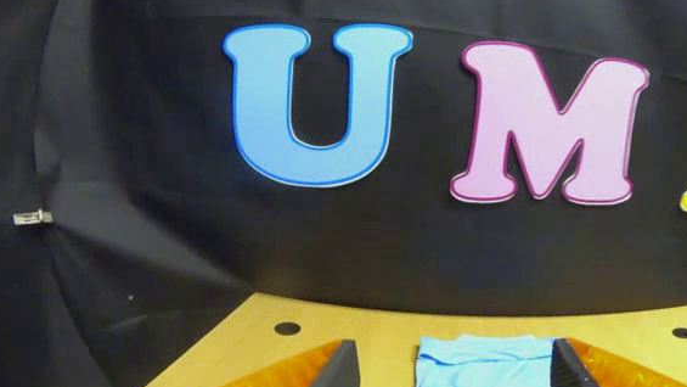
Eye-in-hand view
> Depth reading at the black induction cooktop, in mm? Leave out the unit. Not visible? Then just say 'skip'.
skip
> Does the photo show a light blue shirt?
yes
